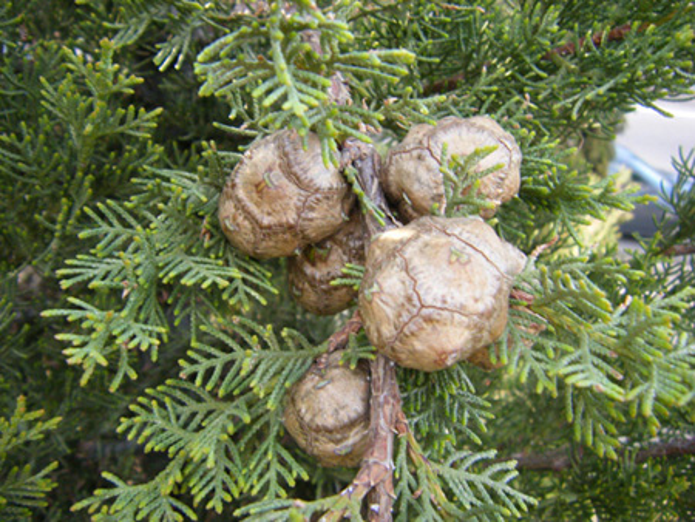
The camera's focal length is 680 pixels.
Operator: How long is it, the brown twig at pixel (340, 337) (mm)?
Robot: around 14mm
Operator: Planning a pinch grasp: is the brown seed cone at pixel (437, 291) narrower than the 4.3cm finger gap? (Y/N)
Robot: Y
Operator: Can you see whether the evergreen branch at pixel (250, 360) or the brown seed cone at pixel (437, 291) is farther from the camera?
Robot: The more distant is the evergreen branch.
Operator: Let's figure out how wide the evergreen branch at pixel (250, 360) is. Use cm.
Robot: It measures about 2cm.
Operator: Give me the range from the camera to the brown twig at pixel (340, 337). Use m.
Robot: I'd say 0.14m.
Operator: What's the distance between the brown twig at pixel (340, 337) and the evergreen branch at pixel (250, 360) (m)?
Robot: Approximately 0.02m.
